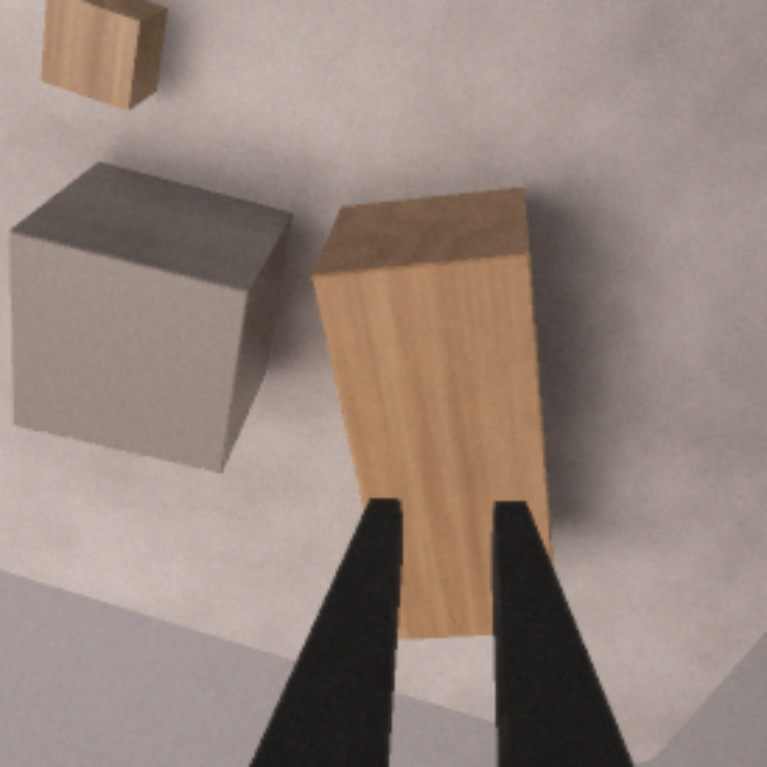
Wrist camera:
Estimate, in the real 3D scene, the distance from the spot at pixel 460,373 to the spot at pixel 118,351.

8.8 cm

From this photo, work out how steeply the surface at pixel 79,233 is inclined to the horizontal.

89 deg

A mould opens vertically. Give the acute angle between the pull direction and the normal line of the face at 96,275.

0 deg

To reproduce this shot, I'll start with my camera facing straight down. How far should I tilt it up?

31 deg

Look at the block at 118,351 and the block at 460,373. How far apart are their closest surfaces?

1.5 cm

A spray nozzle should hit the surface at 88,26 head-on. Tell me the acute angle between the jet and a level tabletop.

90 deg

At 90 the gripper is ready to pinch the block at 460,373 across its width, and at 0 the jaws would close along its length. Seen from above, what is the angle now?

82 deg

